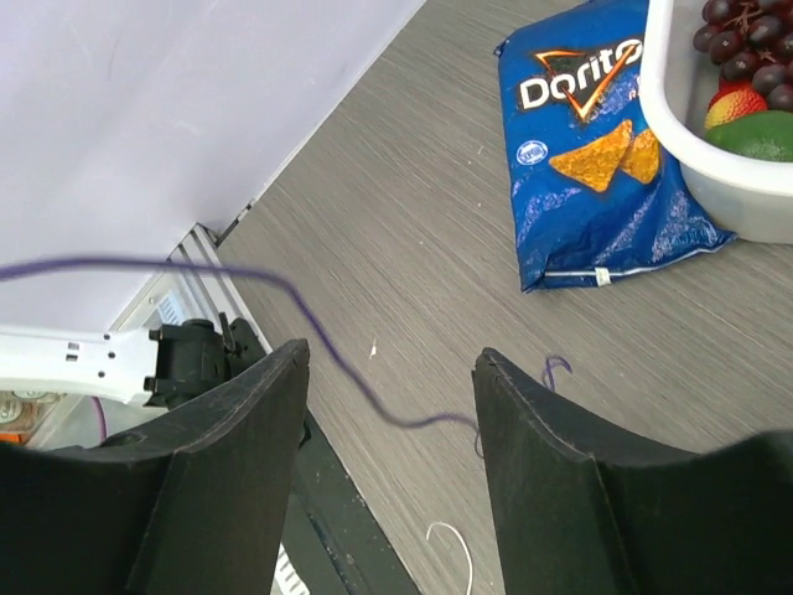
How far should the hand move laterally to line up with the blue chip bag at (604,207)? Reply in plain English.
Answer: Roughly 17.3 cm to the right.
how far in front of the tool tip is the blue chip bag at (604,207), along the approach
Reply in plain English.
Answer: About 23.5 cm, forward only.
